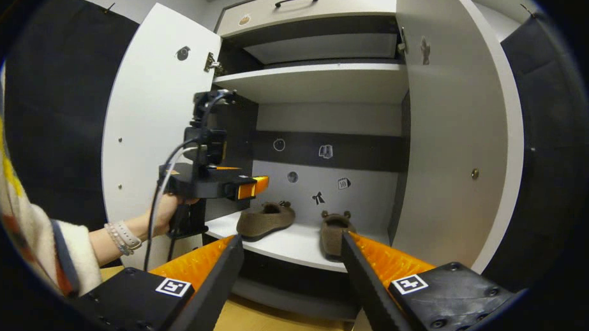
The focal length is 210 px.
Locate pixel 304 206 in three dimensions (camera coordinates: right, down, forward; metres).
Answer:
(0.033, 0.160, 0.687)

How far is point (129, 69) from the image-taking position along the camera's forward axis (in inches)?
9.67

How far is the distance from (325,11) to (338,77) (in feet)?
0.638

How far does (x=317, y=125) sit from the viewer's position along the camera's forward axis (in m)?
0.671

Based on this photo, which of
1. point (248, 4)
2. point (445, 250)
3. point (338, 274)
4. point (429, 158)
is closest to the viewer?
point (445, 250)

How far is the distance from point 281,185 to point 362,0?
693mm

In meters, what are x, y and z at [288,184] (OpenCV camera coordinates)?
(-0.020, 0.076, 0.707)

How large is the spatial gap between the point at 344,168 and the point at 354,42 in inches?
17.70

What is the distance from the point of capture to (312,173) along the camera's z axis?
2.224 feet

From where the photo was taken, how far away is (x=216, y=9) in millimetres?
1205

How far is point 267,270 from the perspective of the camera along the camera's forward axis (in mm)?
590

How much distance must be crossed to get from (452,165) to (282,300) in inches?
21.07

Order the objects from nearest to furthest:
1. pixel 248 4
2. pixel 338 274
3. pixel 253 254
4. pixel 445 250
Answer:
1. pixel 445 250
2. pixel 248 4
3. pixel 338 274
4. pixel 253 254

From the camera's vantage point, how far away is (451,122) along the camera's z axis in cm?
14.9

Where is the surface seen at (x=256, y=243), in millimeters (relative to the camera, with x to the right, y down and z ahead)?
(-91, 218, 455)

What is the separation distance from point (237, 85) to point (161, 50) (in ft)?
0.834

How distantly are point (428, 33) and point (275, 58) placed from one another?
1.951ft

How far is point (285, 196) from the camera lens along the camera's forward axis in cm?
71.0

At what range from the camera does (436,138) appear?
0.192 metres

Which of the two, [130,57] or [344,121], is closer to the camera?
[130,57]

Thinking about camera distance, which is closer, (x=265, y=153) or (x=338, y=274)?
(x=338, y=274)

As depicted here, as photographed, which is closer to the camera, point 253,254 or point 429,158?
point 429,158

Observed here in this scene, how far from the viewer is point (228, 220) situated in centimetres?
58.5
